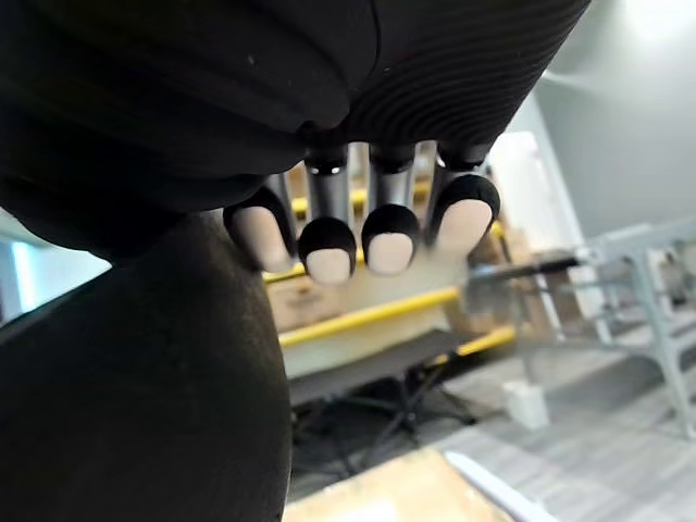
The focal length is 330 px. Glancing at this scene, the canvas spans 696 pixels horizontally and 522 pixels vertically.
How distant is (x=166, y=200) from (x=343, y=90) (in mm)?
41

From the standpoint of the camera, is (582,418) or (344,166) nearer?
(344,166)

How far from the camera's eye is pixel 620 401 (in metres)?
1.288

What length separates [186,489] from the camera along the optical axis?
61mm

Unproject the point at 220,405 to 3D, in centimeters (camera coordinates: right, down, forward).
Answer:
(-2.6, 2.9, 7.2)

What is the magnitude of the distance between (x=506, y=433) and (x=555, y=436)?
6.85 inches

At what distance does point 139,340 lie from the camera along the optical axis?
0.061 m

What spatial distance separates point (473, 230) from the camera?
100 millimetres

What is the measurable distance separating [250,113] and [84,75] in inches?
1.01

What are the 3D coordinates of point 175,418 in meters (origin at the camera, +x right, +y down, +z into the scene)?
(-0.031, 0.028, 0.063)

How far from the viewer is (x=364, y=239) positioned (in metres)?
0.111

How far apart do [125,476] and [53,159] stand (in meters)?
0.055

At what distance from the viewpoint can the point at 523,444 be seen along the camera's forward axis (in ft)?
3.919

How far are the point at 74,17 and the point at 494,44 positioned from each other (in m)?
0.068

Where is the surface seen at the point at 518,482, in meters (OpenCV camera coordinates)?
(0.554, 0.642, 0.999)

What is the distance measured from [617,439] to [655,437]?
103 millimetres

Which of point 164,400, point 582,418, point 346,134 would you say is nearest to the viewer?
point 164,400

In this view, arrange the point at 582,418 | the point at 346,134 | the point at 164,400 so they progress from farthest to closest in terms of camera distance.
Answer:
1. the point at 582,418
2. the point at 346,134
3. the point at 164,400

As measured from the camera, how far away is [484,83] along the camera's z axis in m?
0.071

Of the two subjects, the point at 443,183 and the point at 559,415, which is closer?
the point at 443,183

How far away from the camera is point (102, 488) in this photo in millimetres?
50

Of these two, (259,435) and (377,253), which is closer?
(259,435)

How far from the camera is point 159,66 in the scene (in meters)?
0.044
